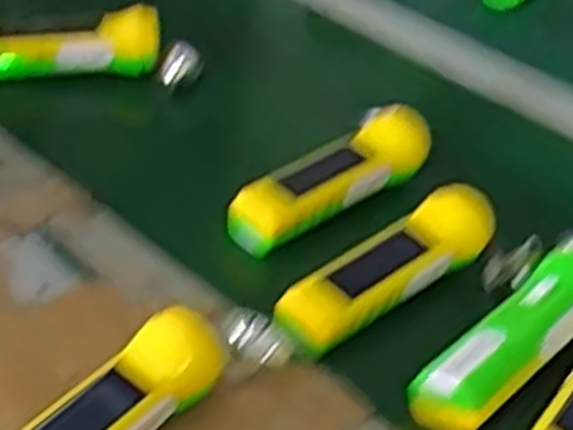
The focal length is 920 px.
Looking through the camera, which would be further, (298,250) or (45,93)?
(45,93)

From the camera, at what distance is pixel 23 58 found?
2.538 feet

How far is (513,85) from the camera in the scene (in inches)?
38.06

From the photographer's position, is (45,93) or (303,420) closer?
(303,420)

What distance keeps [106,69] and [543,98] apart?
1.436ft

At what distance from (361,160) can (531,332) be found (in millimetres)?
184

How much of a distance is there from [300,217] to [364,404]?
0.536 feet

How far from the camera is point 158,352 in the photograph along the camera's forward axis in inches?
19.50

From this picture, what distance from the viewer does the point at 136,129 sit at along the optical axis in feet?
2.690

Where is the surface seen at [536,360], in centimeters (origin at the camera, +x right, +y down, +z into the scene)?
(14.9, 8.8, 57.6)

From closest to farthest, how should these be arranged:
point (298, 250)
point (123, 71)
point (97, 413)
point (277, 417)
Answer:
point (97, 413), point (277, 417), point (298, 250), point (123, 71)

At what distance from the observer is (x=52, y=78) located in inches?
30.83

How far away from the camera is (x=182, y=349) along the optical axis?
0.497 metres

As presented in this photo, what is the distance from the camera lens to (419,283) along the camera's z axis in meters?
0.628

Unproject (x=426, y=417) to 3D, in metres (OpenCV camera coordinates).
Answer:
(0.082, 0.120, 0.553)

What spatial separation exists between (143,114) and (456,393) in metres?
0.404

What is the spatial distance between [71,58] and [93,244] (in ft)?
0.716

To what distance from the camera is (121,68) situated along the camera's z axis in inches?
31.32

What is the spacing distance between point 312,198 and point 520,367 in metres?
0.186

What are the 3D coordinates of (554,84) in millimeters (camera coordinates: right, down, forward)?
(263, -128, 971)

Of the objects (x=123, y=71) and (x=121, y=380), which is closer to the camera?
(x=121, y=380)

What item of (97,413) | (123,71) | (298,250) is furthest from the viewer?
(123,71)

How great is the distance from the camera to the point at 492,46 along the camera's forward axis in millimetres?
999
